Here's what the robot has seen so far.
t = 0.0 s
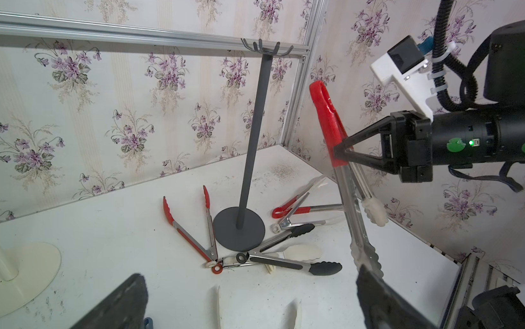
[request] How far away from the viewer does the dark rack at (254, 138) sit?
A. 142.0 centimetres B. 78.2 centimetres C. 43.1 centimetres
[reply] C
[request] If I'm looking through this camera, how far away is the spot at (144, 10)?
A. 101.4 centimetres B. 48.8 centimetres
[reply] B
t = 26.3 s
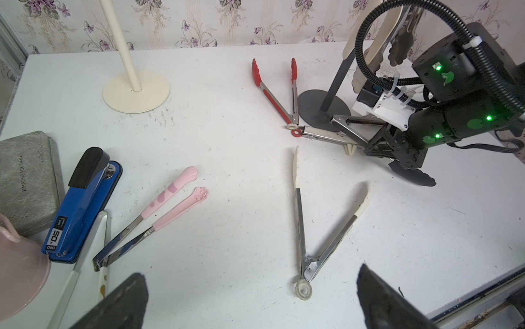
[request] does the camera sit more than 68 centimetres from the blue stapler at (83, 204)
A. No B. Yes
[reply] A
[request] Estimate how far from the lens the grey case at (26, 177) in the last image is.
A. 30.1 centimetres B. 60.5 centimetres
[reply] A
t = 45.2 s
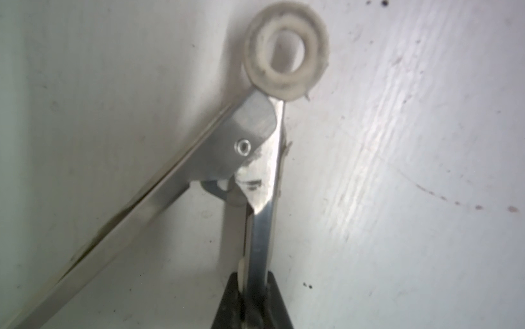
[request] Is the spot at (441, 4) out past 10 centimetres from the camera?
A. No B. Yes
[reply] A
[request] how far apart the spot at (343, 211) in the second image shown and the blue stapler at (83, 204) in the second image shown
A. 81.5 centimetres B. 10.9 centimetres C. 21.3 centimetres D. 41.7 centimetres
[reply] D
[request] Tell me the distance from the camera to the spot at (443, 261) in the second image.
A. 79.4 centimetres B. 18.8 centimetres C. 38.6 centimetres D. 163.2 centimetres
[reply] C
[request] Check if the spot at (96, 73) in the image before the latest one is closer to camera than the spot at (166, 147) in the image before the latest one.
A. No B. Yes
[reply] A
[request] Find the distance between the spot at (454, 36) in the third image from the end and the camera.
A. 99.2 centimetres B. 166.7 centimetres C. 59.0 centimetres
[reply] C
